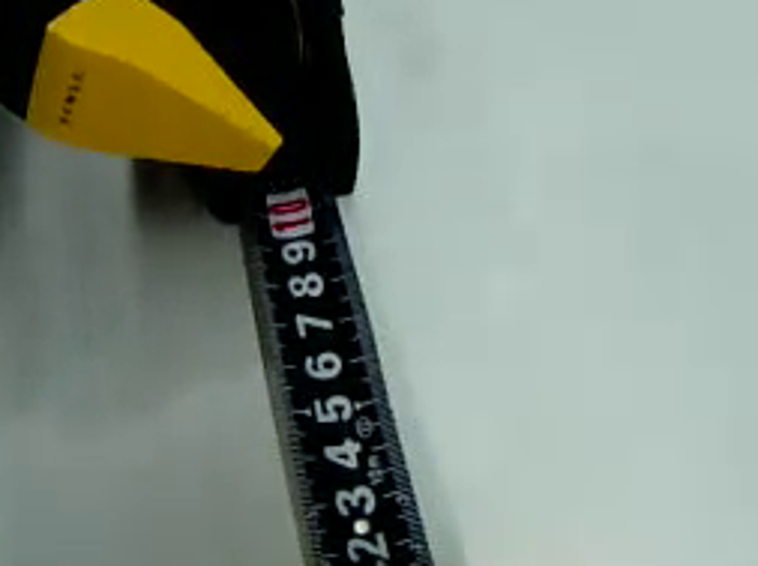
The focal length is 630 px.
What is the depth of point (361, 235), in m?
0.158
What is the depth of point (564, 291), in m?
0.150
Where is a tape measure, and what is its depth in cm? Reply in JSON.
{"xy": [364, 534], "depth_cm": 11.4}
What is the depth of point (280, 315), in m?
0.132
